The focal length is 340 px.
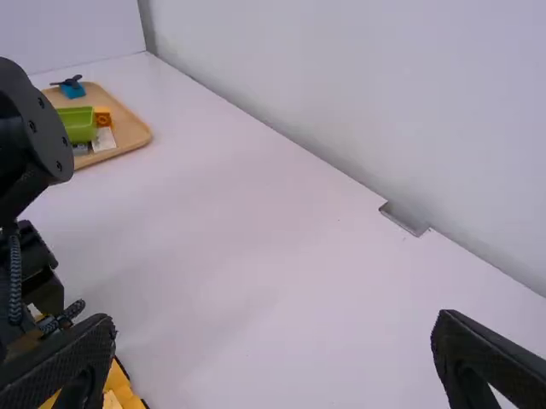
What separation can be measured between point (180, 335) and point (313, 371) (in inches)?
4.99

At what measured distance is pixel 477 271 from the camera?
39.2 cm

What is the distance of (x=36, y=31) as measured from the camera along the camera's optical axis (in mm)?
665

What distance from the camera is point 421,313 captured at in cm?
34.5

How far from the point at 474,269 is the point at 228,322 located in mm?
293

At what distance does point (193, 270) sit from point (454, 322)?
315mm

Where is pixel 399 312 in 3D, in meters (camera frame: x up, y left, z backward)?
(-0.108, -0.130, -0.345)

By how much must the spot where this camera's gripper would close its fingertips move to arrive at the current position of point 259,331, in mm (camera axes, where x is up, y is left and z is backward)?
(-83, 14, -225)

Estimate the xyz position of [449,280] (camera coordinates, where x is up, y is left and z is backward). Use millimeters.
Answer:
(-83, -200, -379)

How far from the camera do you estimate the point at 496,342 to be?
0.234 ft

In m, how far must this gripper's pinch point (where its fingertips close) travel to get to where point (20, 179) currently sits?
0.17

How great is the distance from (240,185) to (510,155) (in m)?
0.33

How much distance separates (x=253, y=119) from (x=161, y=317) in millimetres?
405

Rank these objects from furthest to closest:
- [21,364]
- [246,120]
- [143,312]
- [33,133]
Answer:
[246,120]
[143,312]
[33,133]
[21,364]

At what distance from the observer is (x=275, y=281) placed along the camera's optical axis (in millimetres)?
363

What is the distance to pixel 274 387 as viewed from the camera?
11.19 inches

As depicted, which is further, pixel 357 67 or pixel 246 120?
pixel 246 120

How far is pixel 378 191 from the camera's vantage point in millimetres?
510

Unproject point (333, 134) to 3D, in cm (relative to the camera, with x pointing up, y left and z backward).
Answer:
(11.8, -9.4, -53.2)

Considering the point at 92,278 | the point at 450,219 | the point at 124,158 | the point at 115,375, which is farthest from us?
the point at 124,158

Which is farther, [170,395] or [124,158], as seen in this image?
[124,158]

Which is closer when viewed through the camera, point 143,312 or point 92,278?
point 143,312

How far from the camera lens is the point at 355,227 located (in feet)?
1.42

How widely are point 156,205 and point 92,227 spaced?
79 millimetres

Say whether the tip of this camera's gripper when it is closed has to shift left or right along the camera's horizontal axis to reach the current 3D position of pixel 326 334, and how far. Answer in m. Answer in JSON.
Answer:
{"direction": "right", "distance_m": 0.050}

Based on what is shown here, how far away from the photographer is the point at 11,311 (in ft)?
0.63

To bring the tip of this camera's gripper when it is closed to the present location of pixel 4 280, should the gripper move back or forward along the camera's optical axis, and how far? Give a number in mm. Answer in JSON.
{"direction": "forward", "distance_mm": 117}
